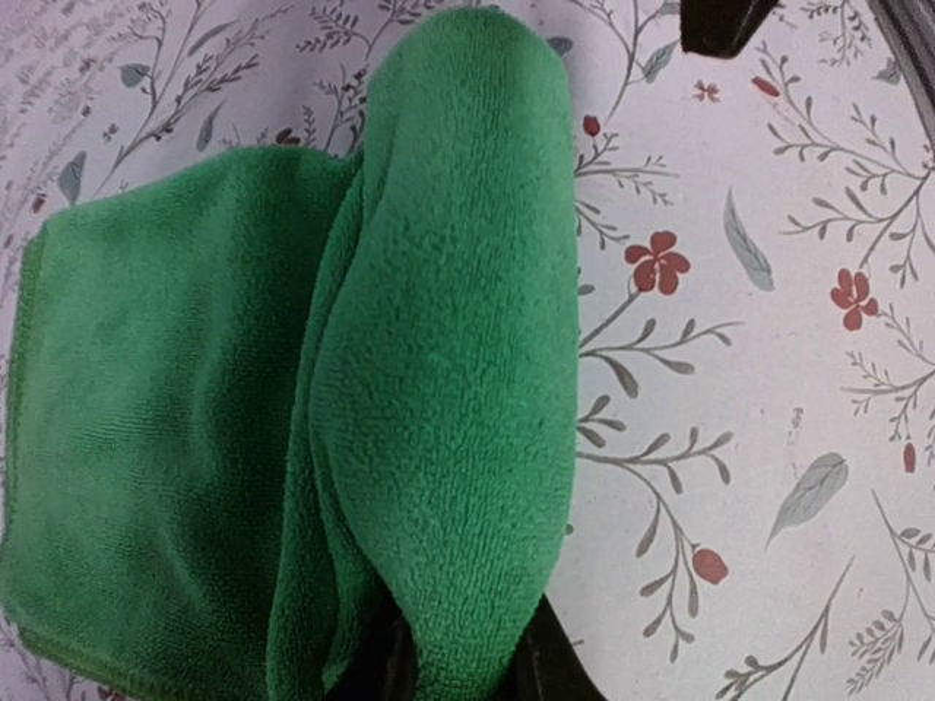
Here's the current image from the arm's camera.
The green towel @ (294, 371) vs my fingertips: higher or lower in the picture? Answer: Higher
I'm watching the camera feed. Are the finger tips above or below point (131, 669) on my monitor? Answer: Above
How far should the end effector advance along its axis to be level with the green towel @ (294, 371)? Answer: About 1.3 in
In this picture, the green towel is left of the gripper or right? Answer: Left
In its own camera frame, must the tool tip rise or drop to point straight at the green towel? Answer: Up
